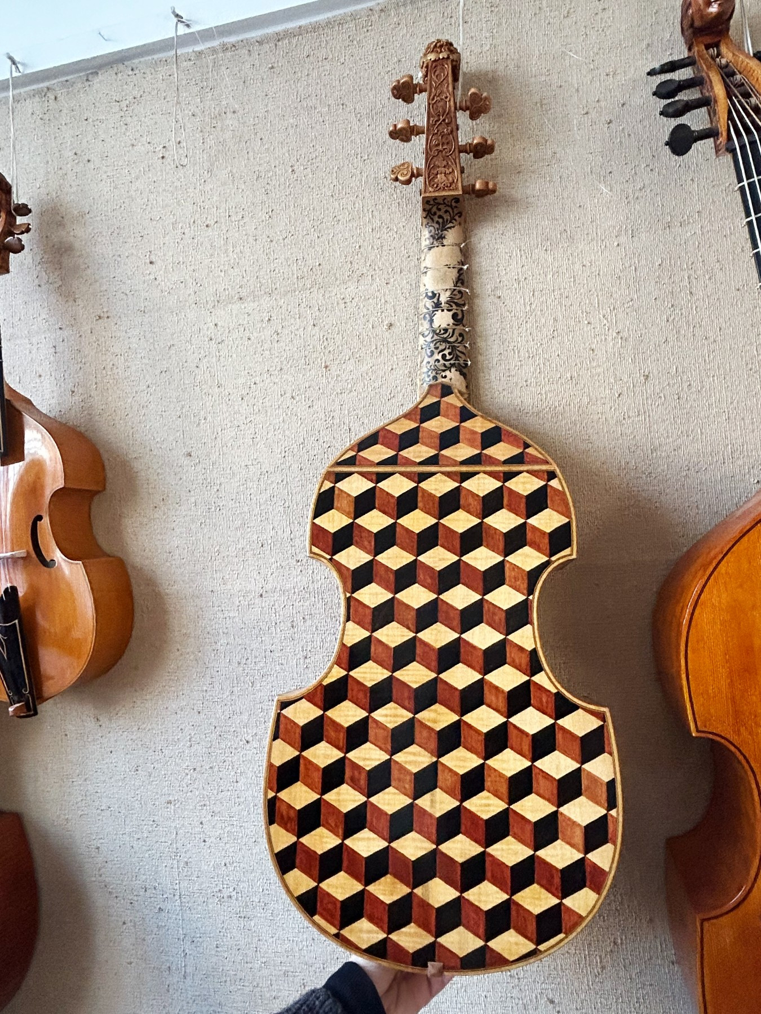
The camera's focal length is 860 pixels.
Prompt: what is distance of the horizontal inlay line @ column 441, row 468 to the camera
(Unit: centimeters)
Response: Approx. 81.9 cm

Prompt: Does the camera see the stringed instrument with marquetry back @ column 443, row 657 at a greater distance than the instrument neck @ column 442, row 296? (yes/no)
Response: No

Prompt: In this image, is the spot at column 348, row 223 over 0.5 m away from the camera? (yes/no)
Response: Yes

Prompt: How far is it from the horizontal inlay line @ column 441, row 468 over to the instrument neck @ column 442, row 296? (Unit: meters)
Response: Approx. 0.199 m

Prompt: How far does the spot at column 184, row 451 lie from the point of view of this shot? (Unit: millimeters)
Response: Approx. 1006 mm

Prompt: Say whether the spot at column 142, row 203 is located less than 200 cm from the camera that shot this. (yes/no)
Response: Yes

